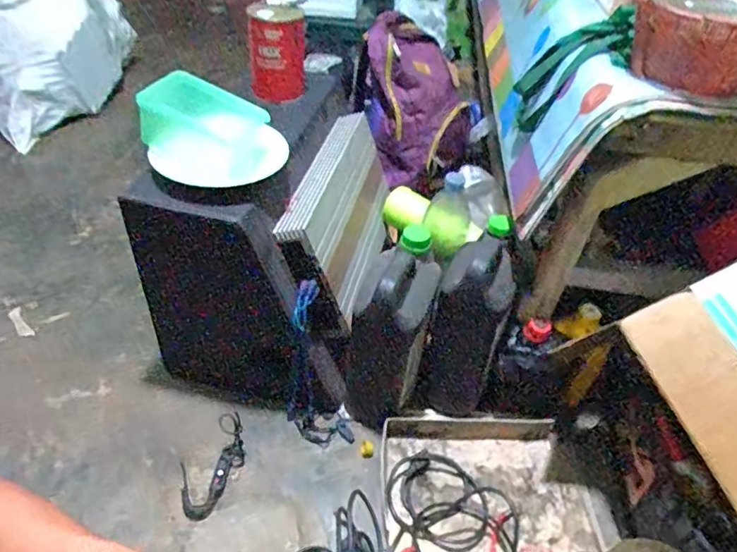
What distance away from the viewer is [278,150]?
2.702 feet

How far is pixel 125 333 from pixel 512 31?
102.2cm

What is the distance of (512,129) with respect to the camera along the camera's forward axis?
0.935 metres

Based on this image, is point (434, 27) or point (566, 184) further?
point (434, 27)

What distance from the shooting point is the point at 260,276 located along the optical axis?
86.9 cm

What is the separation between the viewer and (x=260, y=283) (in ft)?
2.887

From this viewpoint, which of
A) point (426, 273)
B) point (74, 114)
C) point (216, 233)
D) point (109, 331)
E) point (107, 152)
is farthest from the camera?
point (74, 114)

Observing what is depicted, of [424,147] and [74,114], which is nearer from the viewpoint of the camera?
[424,147]

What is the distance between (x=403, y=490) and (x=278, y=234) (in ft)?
1.512

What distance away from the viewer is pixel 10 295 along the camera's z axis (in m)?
1.147

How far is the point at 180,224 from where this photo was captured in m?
0.793

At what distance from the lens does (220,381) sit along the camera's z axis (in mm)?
961

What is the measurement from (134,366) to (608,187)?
87.5 centimetres

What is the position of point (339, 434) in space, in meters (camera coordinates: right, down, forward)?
(-0.051, 0.285, 0.956)

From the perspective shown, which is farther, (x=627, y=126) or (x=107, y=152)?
(x=107, y=152)

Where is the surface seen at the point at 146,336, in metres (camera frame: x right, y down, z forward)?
(-0.436, 0.120, 1.049)

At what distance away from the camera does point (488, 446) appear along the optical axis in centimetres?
94.4

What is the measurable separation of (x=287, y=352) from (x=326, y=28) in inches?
64.58

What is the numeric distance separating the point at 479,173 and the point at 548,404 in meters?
0.497

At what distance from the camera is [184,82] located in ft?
2.612

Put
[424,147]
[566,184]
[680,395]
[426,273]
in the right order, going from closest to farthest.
[680,395], [566,184], [426,273], [424,147]

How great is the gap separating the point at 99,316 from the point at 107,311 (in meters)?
0.019

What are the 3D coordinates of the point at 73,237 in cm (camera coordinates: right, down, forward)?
(-72.5, -9.3, 131.2)
